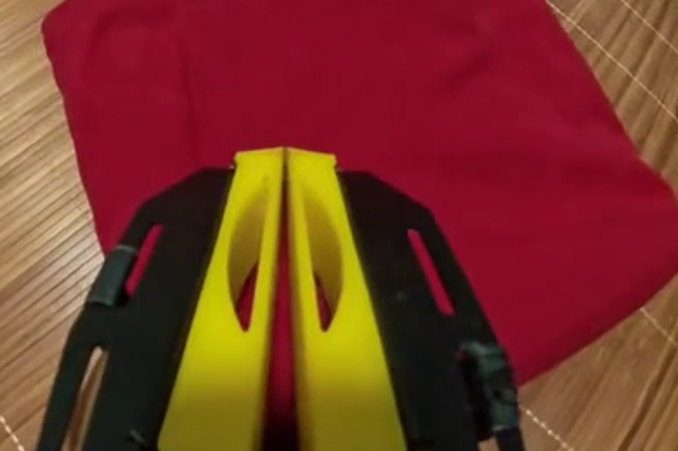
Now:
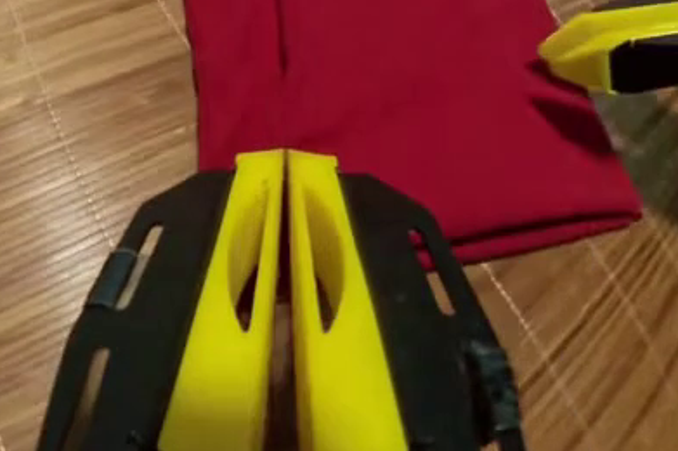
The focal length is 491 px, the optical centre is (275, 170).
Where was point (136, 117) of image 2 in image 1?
[44, 332]
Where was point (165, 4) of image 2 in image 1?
[49, 159]
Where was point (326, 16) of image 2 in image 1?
[250, 117]
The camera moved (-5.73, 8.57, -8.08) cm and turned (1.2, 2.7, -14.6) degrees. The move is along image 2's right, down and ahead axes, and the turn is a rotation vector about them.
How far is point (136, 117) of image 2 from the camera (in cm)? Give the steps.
In image 1: (44, 332)
Lens distortion: too large to triangulate
Depth ≈ 29.7 cm
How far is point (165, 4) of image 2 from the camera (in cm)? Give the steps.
In image 1: (49, 159)
Lens distortion: too large to triangulate
Depth ≈ 34.1 cm
